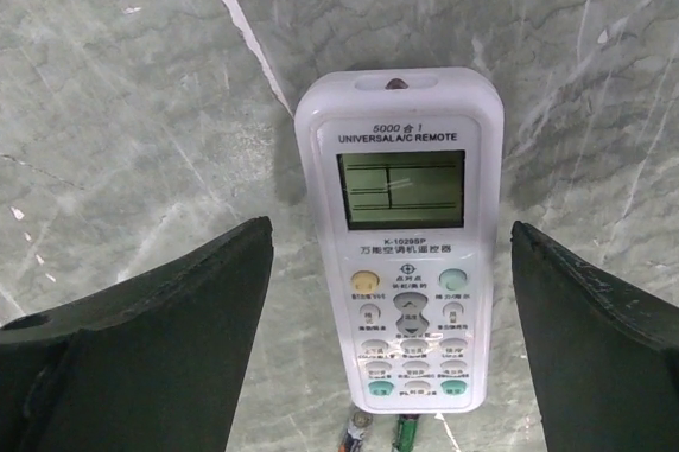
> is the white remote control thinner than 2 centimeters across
No
